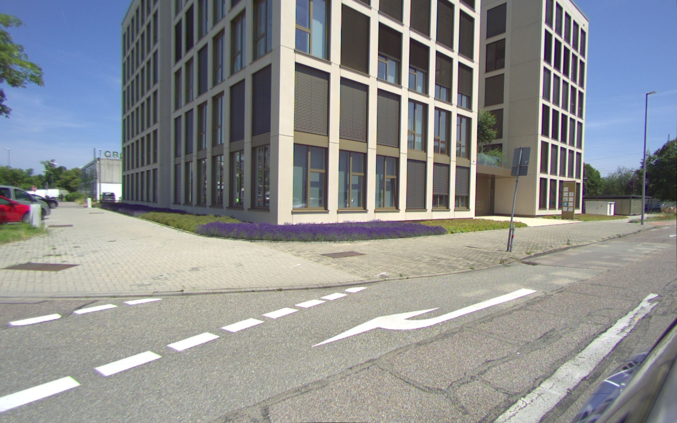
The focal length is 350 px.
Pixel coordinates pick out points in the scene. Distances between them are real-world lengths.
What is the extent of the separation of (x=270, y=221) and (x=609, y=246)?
1390 centimetres

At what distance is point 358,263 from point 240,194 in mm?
11777

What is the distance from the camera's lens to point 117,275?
7.07 meters

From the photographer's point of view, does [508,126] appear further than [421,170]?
Yes

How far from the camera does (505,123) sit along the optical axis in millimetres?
36098

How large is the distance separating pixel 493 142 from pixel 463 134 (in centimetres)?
1256

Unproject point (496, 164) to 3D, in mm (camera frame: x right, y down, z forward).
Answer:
(15816, -4004, 34062)

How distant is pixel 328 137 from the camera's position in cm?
1711

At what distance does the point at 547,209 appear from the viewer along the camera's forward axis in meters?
35.2

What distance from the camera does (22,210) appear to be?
16.4m

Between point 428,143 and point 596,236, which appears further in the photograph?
point 428,143

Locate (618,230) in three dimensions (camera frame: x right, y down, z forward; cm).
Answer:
(1732, 133, 2131)

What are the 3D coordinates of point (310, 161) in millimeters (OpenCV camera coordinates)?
(-1137, -2136, 17085)

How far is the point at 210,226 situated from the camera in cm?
1265

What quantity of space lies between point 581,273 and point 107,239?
542 inches

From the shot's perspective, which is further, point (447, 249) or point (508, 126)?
point (508, 126)

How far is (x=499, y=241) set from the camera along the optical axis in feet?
46.4

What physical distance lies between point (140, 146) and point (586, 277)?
1594 inches

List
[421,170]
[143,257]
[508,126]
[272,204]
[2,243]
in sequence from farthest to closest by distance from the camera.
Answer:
1. [508,126]
2. [421,170]
3. [272,204]
4. [2,243]
5. [143,257]

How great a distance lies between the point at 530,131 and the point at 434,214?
1864cm

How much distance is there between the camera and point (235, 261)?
872cm

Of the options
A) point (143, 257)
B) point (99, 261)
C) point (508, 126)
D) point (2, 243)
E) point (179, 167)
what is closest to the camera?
point (99, 261)

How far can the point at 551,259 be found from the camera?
10.7 meters
